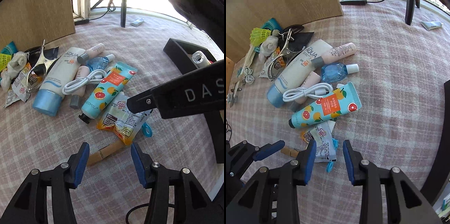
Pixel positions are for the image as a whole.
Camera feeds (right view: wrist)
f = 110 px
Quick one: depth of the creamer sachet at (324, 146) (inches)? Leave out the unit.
5.3

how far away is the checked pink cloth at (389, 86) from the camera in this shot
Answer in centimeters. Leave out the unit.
13.8

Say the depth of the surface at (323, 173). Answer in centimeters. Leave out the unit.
15.3

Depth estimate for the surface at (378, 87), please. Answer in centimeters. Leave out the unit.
14.2

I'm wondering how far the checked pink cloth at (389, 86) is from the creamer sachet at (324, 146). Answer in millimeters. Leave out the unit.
124

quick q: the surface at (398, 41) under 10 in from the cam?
Yes.

